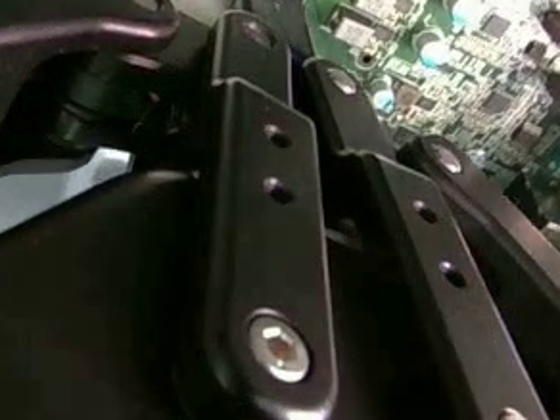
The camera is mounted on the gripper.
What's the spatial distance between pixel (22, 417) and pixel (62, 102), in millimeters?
61

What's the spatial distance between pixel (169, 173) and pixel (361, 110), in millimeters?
48

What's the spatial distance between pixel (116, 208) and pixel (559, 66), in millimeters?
181

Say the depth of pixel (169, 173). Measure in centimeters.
9.5

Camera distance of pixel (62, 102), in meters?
0.110

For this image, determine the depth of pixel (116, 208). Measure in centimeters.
8.4

